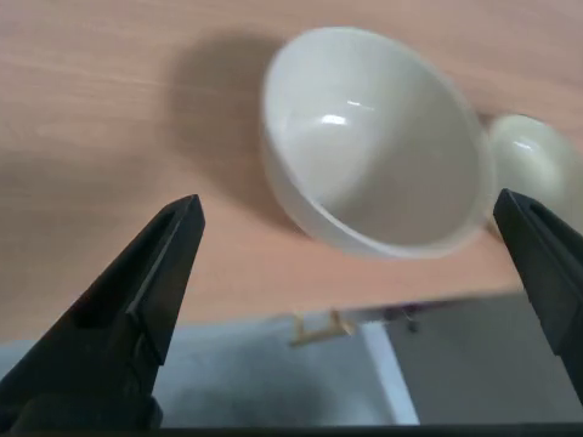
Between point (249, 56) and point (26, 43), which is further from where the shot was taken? point (249, 56)
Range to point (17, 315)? 16.9 cm from the camera.
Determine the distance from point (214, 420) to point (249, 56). Around 85.1 cm.
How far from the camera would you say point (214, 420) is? 89.3 cm, roughly.
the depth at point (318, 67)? The camera is 22.2 cm from point (318, 67).
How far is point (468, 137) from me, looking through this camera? The depth is 23.1 cm.
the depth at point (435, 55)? Roughly 36.2 cm from the viewpoint.
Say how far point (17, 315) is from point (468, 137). Approximately 24.4 cm.
